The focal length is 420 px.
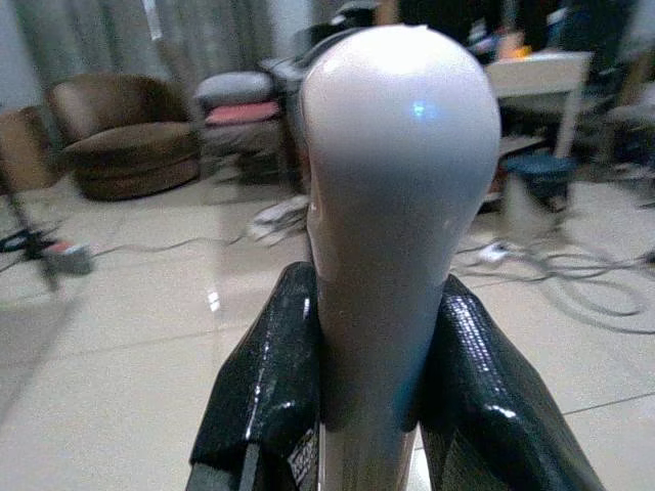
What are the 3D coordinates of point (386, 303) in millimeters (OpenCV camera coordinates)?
(8, 8, 60)

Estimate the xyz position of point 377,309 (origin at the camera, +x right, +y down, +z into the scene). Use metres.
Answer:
(0.007, 0.009, 0.060)

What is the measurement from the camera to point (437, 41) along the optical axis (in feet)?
0.210

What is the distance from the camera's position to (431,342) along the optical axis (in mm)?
69

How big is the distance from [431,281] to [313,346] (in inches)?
0.78

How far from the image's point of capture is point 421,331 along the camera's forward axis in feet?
0.210

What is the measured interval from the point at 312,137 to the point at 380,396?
0.144ft

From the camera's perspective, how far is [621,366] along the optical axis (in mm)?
974

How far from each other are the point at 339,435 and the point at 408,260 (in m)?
0.042

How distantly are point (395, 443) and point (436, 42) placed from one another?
0.072 metres

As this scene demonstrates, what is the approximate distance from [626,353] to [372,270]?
1212 mm

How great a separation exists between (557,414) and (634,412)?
1086 millimetres

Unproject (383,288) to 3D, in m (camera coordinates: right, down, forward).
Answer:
(0.008, 0.006, 0.059)

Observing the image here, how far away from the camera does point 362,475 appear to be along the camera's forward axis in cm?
8.7

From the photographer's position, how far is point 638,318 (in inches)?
42.98

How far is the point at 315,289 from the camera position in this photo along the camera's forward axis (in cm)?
6.9

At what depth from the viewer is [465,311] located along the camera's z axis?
6.9 centimetres

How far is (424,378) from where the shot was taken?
0.071 metres
